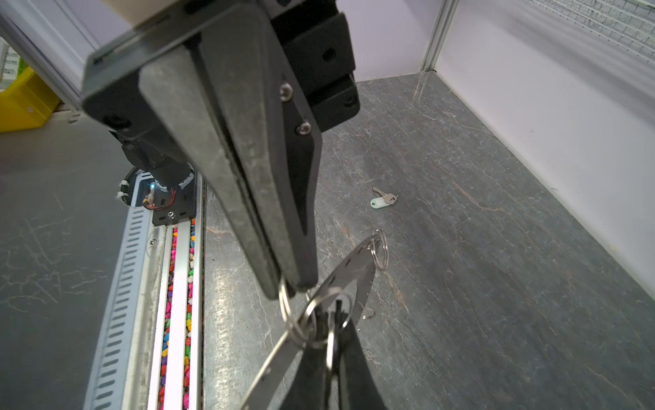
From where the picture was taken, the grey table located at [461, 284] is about 381 mm away.
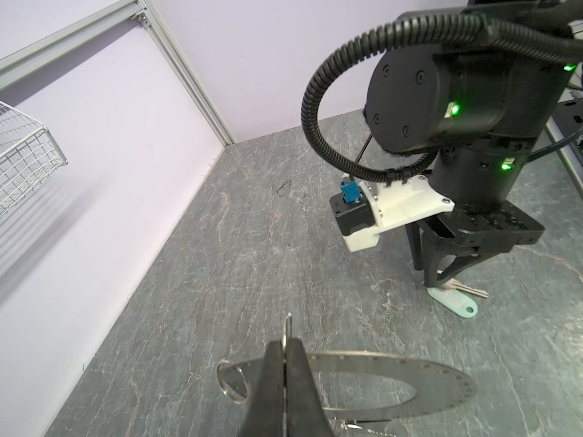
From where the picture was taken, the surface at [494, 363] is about 234 mm away.
